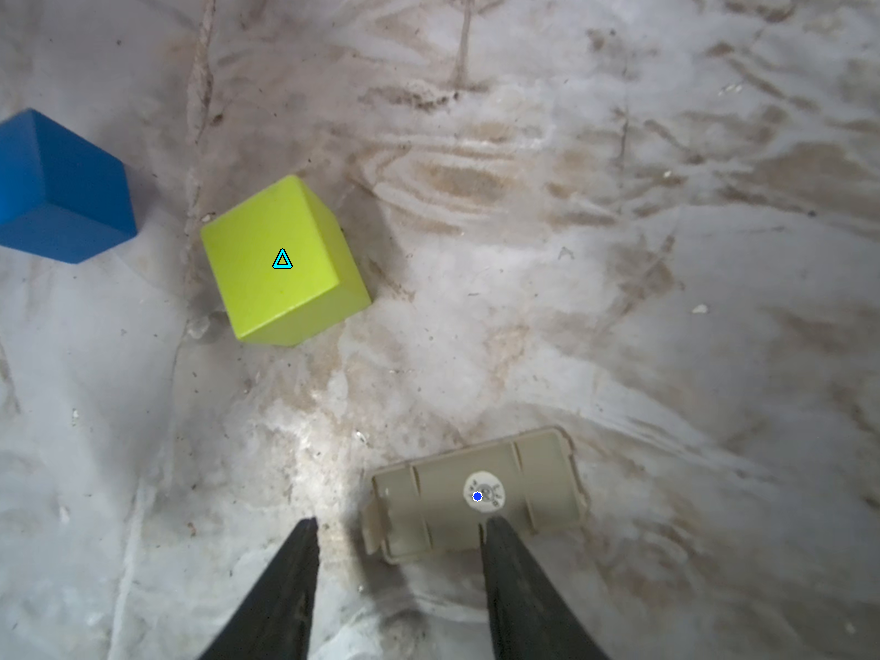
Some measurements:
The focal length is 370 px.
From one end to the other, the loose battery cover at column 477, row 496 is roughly 0.061m.
